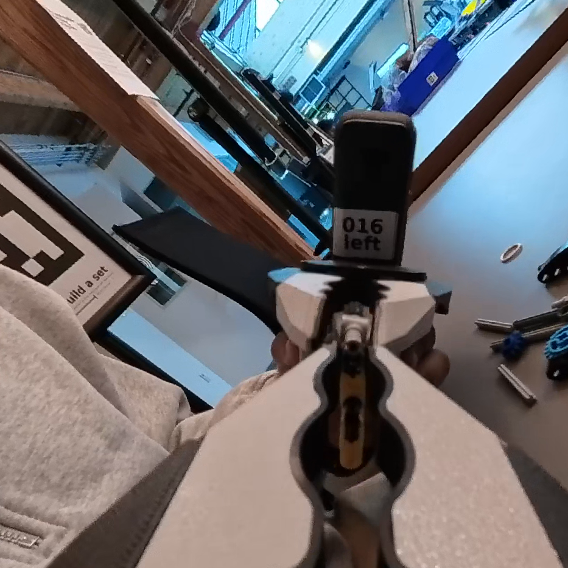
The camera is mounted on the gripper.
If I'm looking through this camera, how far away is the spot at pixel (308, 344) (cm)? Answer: 16.5 centimetres
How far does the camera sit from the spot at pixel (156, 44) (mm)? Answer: 871 millimetres
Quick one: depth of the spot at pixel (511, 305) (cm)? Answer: 28.1 centimetres
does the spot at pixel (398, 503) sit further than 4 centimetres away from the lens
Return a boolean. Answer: True
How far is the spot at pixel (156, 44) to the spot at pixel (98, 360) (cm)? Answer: 64.3 centimetres
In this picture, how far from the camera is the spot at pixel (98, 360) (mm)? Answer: 367 millimetres
